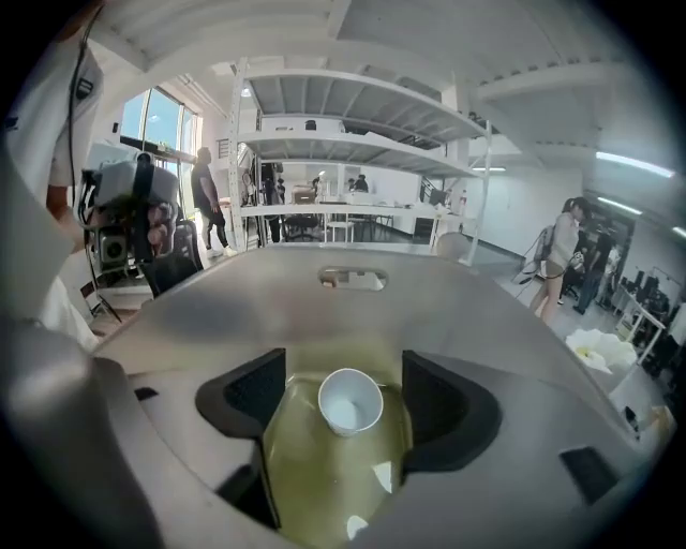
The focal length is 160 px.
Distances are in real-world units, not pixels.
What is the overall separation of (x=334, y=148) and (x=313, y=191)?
0.46 metres

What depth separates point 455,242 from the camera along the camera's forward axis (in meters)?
1.34

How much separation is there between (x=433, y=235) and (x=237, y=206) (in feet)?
7.06

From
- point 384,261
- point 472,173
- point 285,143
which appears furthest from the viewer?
point 472,173

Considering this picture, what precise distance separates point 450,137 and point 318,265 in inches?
85.62

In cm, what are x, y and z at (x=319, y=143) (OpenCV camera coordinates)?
(-14.0, -86.6, 90.6)

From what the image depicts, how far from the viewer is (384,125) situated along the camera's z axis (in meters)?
1.29

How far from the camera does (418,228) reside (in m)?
4.17

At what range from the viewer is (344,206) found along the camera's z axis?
97.0 centimetres

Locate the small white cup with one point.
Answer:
(351, 401)

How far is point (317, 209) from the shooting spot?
92.9 centimetres

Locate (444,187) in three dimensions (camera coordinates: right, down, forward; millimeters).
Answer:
(1245, -1031, 1618)

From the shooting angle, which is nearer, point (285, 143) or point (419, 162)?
point (285, 143)

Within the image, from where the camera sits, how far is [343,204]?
39.20 inches

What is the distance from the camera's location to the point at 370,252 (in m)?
0.17

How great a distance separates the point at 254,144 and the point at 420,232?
4436 mm

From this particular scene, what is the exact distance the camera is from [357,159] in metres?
1.29

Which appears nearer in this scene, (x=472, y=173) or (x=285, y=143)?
(x=285, y=143)
